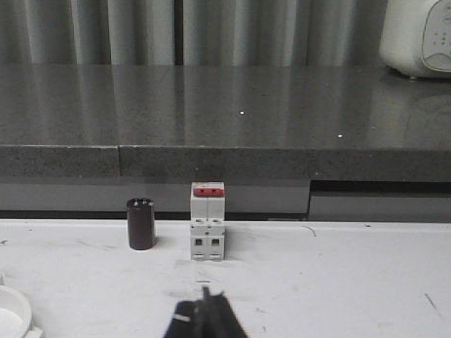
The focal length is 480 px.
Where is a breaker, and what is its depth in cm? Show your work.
Location: (206, 195)
Edges: (207, 182), (207, 259)
Size in pixels = 259 - 182 = 77 px
Physical size ≈ 8.1 cm
Depth = focal length * physical size / size in pixels = 480 * 8.1 / 77 = 50.5 cm
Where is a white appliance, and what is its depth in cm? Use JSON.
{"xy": [444, 29], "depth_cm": 84.0}
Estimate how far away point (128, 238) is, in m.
0.554
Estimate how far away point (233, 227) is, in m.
0.577
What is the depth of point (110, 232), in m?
0.567
